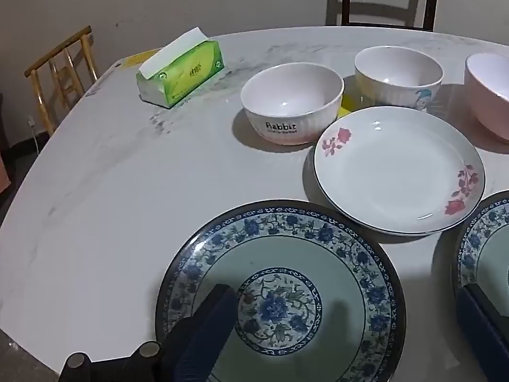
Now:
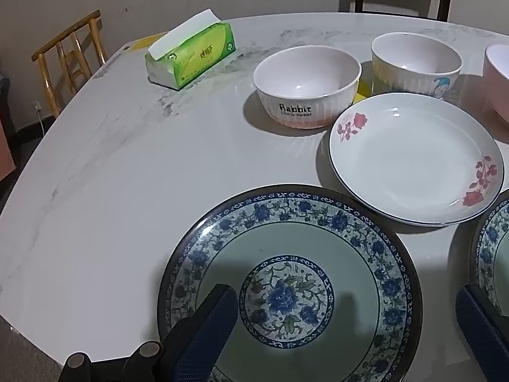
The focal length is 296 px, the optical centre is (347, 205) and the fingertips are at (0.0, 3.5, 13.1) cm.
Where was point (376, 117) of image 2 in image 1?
[359, 132]
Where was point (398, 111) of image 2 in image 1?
[380, 124]
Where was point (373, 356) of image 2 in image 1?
[360, 361]
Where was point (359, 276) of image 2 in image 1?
[346, 285]
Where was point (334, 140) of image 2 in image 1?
[319, 155]
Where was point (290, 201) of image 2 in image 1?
[278, 215]
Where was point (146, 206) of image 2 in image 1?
[142, 224]
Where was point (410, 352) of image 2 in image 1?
[396, 356]
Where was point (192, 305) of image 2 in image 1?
[188, 316]
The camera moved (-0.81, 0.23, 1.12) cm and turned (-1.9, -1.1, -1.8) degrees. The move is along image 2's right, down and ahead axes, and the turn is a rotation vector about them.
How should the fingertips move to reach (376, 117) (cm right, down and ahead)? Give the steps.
Same point in image 1: (359, 132)
Lens distortion: small
With the camera's turn undone = (359, 132) rotated by (1.9, 1.1, 1.8) degrees = (367, 122)
Disparity in x = 367 - 376 = -9 px, too small to triangulate
Estimated depth ≈ 31.0 cm
Right of the camera ≈ 3.1 cm
Down from the camera ≈ -9.5 cm
Offset = (right, down, depth) - fingertips = (3.1, -9.5, 31.0) - (0.0, 3.5, 13.1) = (3.1, -13.0, 17.9) cm
Would the fingertips close on that exact spot? no
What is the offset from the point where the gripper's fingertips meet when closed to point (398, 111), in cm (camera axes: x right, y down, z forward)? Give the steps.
Same point in image 1: (380, 124)
Lens distortion: small
With the camera's turn undone = (380, 124) rotated by (1.9, 1.1, 1.8) degrees = (389, 114)
Disparity in x = 389 - 398 = -9 px, too small to triangulate
Estimated depth ≈ 31.5 cm
Right of the camera ≈ 5.7 cm
Down from the camera ≈ -10.5 cm
Offset = (right, down, depth) - fingertips = (5.7, -10.5, 31.5) - (0.0, 3.5, 13.1) = (5.7, -14.0, 18.4) cm
Would the fingertips close on that exact spot? no
